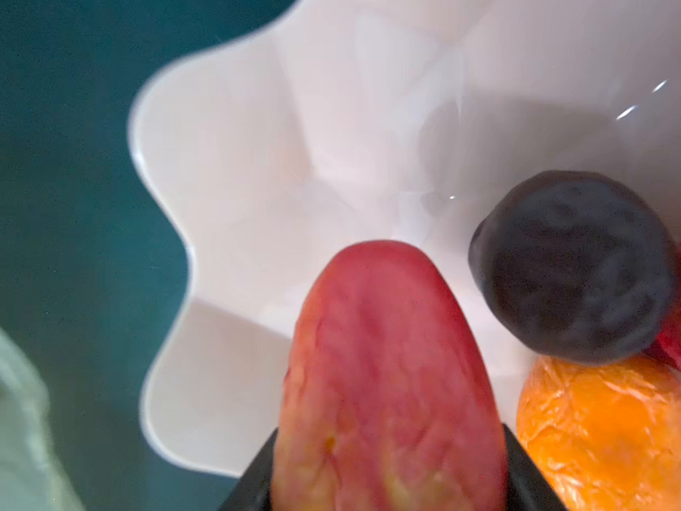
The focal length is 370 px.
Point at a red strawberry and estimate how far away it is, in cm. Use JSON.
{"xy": [389, 482], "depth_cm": 7.0}
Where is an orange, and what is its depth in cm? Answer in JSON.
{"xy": [610, 426], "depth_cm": 11.8}
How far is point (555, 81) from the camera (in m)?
0.120
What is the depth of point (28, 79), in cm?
19.2
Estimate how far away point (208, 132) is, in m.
0.112
